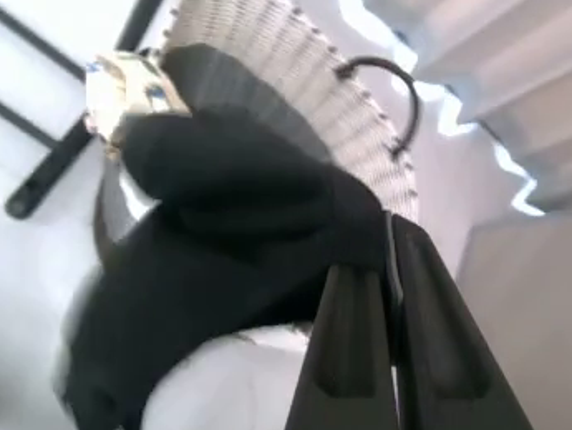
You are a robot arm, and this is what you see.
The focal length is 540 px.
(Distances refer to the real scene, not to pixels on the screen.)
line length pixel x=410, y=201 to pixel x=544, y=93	0.8 m
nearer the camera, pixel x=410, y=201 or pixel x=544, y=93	Pixel x=410, y=201
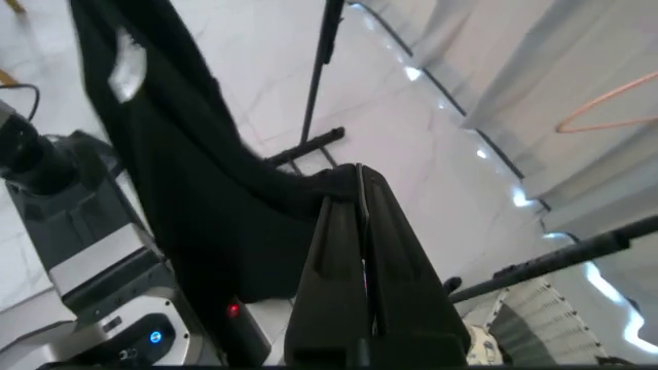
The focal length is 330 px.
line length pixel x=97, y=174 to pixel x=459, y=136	1.4 m
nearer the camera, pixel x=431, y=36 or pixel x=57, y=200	Pixel x=57, y=200
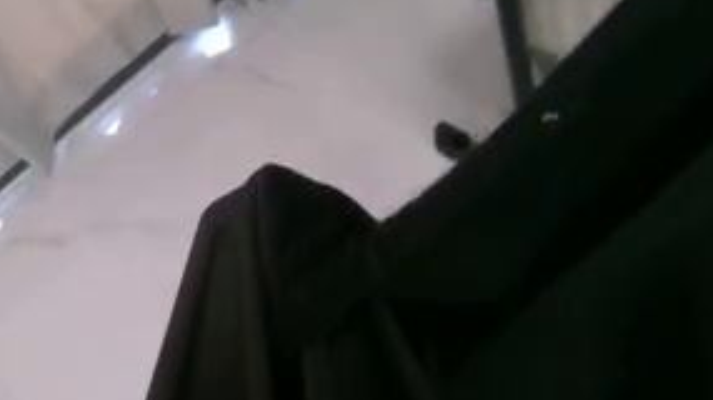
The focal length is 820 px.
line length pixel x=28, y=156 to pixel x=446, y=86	0.7 m
